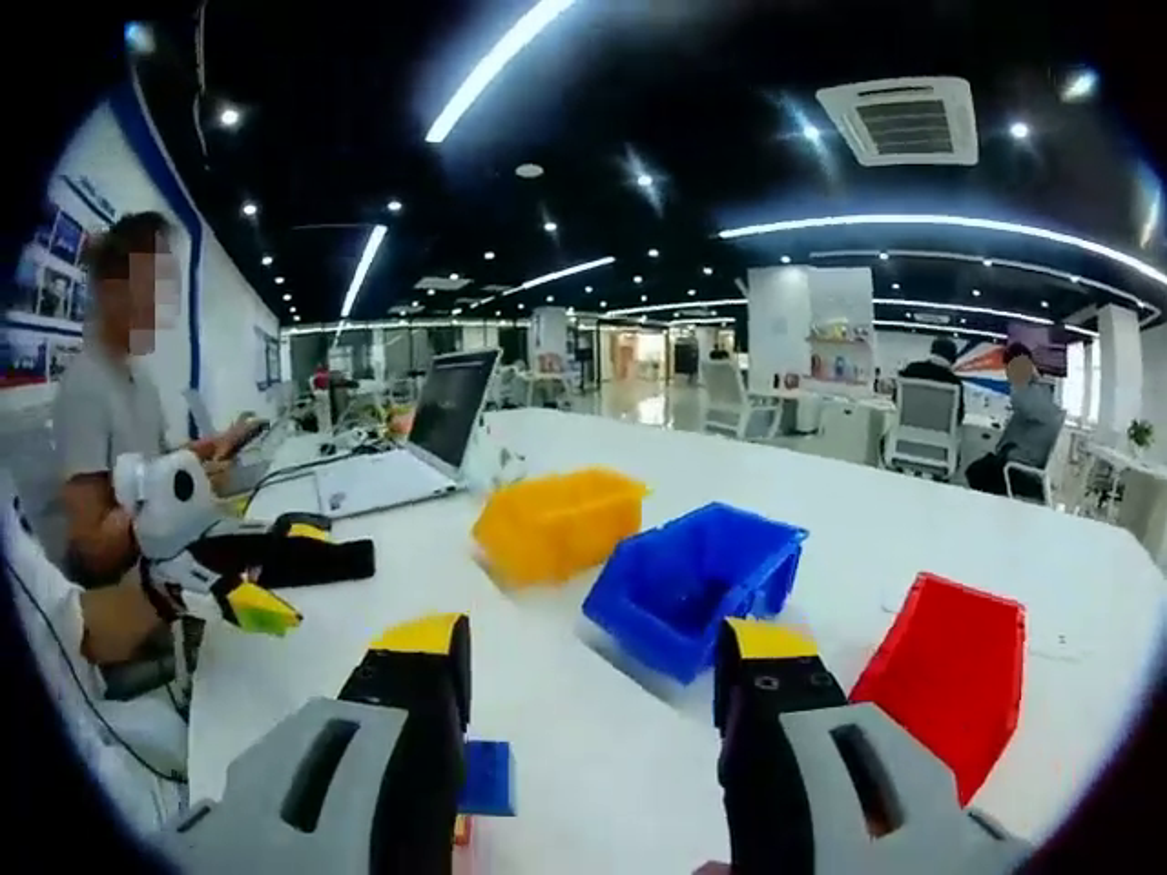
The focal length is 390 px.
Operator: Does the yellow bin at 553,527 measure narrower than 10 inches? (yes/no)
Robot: Yes
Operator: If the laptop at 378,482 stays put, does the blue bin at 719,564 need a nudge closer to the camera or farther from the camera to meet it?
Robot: Farther
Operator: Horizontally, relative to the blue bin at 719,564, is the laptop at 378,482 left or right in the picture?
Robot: Left
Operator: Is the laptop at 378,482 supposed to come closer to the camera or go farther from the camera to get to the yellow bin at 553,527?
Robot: Closer
